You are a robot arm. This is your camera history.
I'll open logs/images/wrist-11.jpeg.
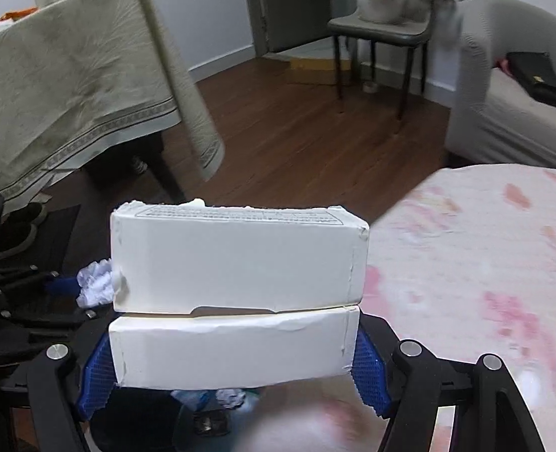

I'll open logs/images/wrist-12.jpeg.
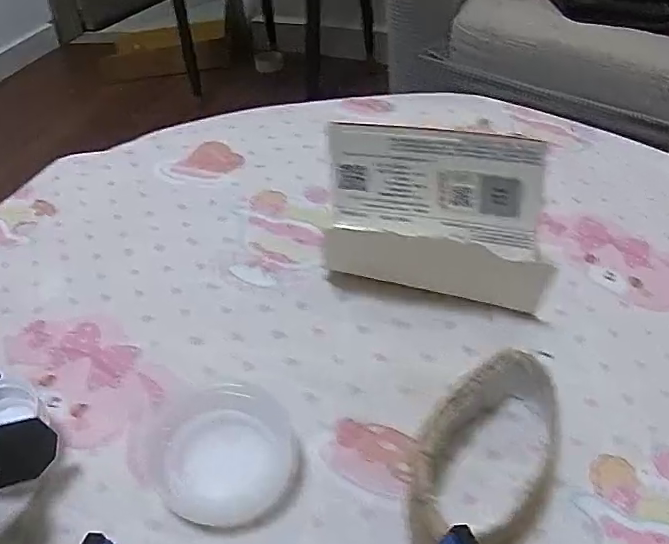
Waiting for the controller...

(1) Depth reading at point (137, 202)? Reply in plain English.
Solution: 0.26 m or so.
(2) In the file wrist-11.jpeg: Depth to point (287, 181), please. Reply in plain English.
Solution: Roughly 1.06 m from the viewpoint.
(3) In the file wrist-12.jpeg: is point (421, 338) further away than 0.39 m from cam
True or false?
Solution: False
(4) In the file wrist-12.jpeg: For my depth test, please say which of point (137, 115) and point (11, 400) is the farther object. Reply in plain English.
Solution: Probably point (137, 115).
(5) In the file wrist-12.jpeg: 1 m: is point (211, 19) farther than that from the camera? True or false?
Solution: True
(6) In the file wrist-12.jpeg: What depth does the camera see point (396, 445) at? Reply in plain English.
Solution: 0.16 m.
